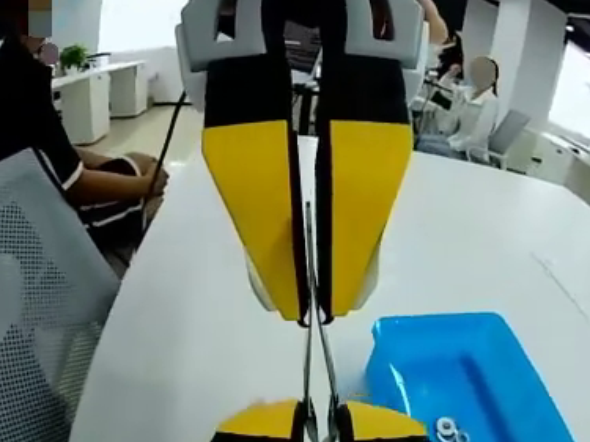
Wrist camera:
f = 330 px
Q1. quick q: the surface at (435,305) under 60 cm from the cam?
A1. Yes.

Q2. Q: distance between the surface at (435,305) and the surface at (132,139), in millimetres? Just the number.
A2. 3340

